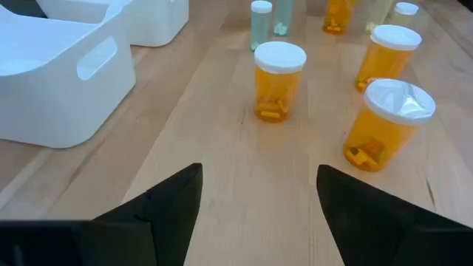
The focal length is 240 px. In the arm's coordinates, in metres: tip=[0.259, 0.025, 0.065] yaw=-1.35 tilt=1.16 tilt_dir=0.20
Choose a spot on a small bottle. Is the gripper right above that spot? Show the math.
Small bottle: pixel (260, 32)
Spot straight below the gripper: (248, 245)
Gap right in the picture ≈ 0.023 m
Gap up in the picture ≈ 0.270 m
Picture right, in the arm's axes = (cos(yaw), sin(yaw)) = (cos(-1.35), sin(-1.35)) = (0.219, -0.976)
Picture up, in the arm's axes = (-sin(yaw), cos(yaw)) = (0.976, 0.219)
Move = gap right × picture right + gap up × picture up = 0.023 × (0.219, -0.976) + 0.270 × (0.976, 0.219) = (0.269, 0.037) m
Target = tip + move = (0.259, 0.025) + (0.269, 0.037) = (0.528, 0.062) m
Distance to move = √(0.269² + 0.037²) = 0.272 m
Lined up (within 0.02 m)? 0.272 ≥ 0.02, so no
